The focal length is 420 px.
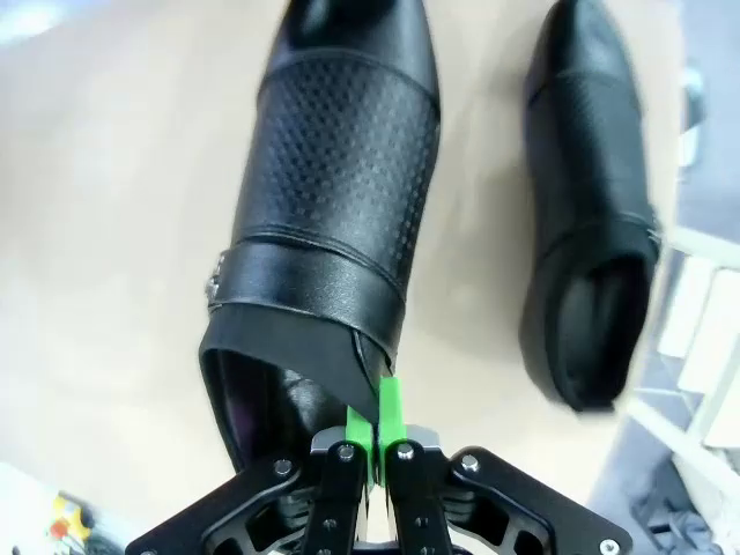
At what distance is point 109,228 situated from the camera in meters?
0.31

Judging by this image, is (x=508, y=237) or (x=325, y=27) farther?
(x=508, y=237)

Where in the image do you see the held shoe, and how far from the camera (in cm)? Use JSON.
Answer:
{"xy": [337, 174], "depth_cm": 12.9}

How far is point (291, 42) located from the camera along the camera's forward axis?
0.15 metres

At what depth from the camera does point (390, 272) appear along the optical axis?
0.14 metres

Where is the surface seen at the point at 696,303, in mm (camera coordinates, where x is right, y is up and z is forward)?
(944, -54, 960)

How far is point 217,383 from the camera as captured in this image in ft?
0.45

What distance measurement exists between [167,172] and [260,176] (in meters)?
0.20

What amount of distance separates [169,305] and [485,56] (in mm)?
312

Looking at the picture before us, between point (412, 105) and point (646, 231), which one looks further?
point (646, 231)

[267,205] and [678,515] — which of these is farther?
[678,515]

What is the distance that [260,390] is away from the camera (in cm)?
15.1

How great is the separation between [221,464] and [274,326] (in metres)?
0.33

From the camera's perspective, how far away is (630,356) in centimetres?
21.9

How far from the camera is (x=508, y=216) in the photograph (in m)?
0.28

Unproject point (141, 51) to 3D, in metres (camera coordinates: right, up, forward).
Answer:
(-0.181, 0.185, 0.264)

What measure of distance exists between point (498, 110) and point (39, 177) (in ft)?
1.33

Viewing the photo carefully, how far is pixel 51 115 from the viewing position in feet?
0.93
